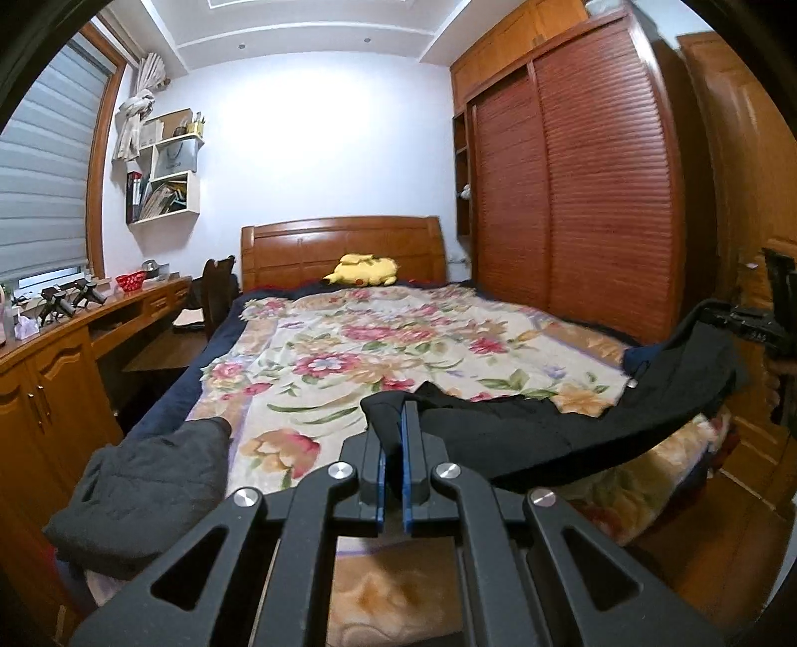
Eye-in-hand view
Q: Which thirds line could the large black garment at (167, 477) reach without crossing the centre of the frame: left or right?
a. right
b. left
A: b. left
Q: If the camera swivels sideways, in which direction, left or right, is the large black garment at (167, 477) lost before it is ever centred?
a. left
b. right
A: b. right
